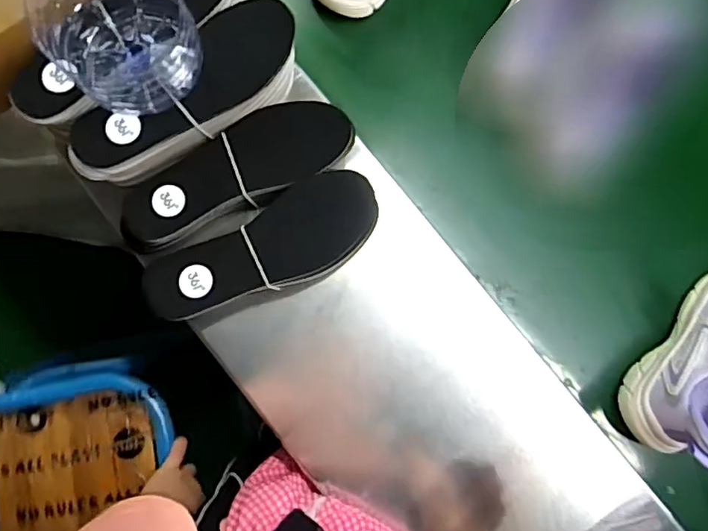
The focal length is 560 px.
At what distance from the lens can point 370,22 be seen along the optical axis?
597mm

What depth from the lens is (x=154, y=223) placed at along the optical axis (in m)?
0.481

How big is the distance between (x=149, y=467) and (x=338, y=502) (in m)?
0.264

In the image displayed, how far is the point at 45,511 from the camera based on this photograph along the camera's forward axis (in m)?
0.653

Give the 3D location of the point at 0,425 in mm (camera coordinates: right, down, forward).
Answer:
(-405, 180, 663)

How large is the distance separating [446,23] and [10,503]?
72.3cm

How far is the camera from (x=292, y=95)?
55.4cm

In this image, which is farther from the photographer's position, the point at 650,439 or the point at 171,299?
the point at 650,439

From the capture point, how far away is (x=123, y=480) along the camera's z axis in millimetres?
656

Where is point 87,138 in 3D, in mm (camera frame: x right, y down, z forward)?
(-217, -105, 449)

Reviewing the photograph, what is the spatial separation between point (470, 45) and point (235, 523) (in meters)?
0.522

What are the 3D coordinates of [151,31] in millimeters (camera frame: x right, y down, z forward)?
(-170, -197, 455)

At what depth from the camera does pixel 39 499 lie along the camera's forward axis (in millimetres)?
654

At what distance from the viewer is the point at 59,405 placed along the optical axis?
664mm

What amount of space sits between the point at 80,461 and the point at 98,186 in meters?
0.334

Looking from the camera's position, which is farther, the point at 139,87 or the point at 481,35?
the point at 481,35

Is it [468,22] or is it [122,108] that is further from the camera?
[468,22]

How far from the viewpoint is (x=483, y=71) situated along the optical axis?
0.606 m

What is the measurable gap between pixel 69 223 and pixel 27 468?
468 mm

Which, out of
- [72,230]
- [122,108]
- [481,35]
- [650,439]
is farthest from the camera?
[72,230]

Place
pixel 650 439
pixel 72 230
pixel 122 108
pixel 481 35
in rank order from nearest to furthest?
pixel 122 108
pixel 650 439
pixel 481 35
pixel 72 230

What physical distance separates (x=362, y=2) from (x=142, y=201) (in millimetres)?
300

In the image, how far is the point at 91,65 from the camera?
1.463 ft
